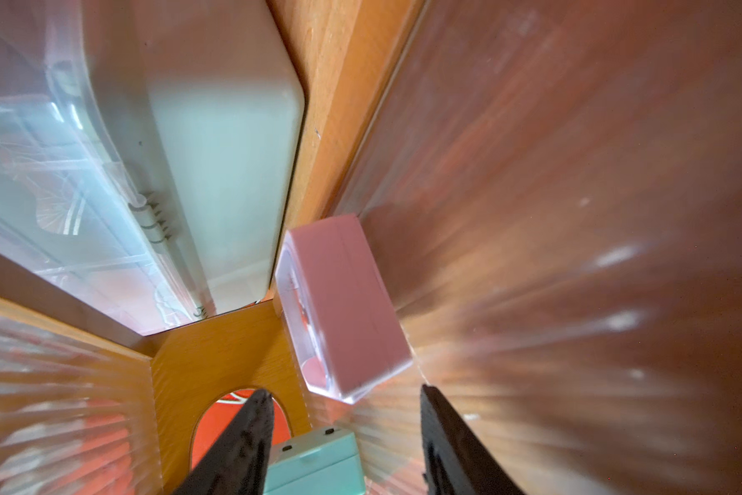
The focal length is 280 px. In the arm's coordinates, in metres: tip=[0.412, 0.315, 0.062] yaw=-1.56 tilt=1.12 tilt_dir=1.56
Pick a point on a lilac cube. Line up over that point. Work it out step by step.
Lilac cube: at (343, 304)
Where the gripper would land: (444, 358)
Offset right in the picture ≈ -0.016 m
Offset up in the picture ≈ 0.026 m
Picture right, in the arm's axes = (cos(yaw), sin(yaw)) = (cos(-1.56), sin(-1.56)) = (0.011, -1.000)
Picture up, in the arm's axes = (-sin(yaw), cos(yaw)) = (1.000, 0.011)
Move = offset right × picture right + offset up × picture up = -0.016 × (0.011, -1.000) + 0.026 × (1.000, 0.011) = (0.026, 0.016) m
Target = tip + move = (0.412, 0.315) + (0.026, 0.016) = (0.438, 0.331) m
Distance to move = √(0.026² + 0.016²) = 0.031 m
Already lined up (within 0.02 m)? 0.031 ≥ 0.02, so no
